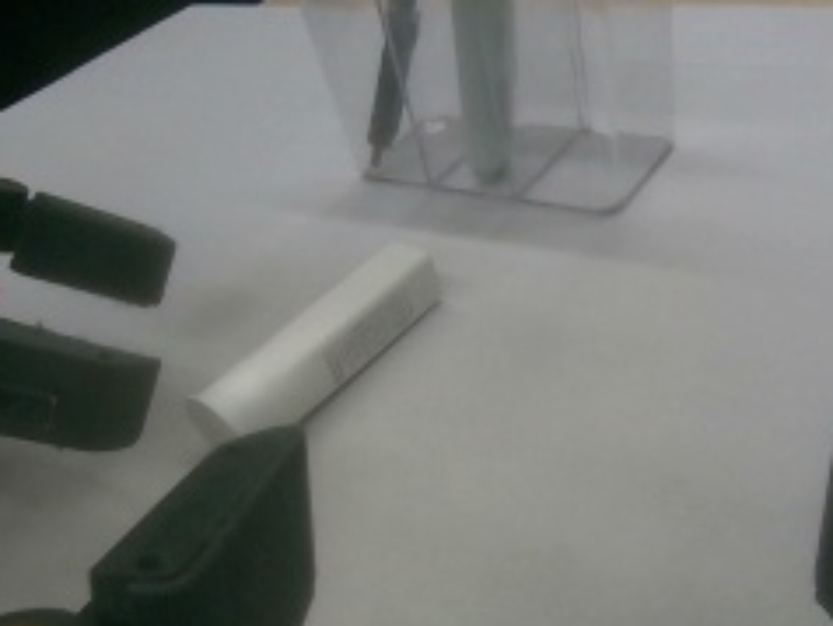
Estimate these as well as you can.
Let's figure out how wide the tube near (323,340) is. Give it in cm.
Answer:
Approximately 2.5 cm.
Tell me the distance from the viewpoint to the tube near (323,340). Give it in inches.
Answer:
It's 8.9 in away.
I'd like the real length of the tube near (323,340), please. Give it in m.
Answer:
Around 0.091 m long.
